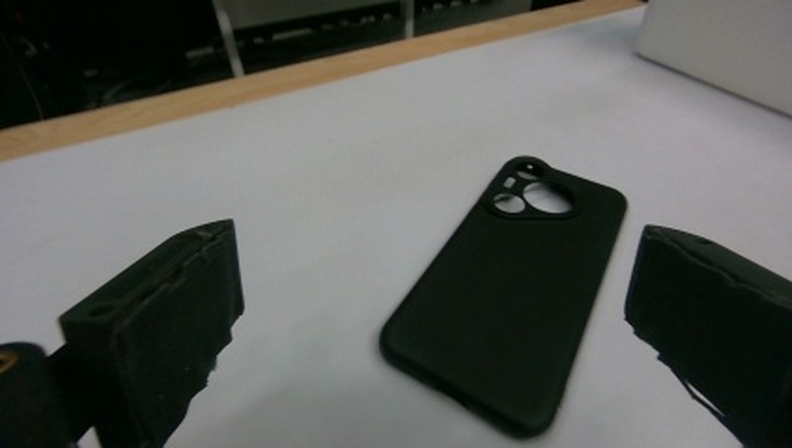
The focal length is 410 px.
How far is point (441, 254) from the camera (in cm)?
20.5
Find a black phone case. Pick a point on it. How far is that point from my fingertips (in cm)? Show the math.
Where the fingertips would meet: pixel (433, 247), depth ≈ 11.2 cm
Black phone case: pixel (482, 335), depth ≈ 17.2 cm
Ahead = object depth - fingertip depth = 17.2 - 11.2 = 6.0 cm
Right of the fingertips ≈ 2.7 cm
Down from the fingertips ≈ 4.1 cm
Distance = √(ahead² + right² + down²) = √(6.0² + 2.7² + 4.1²) = 7.8 cm
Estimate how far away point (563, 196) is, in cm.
24.0
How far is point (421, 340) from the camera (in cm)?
17.1
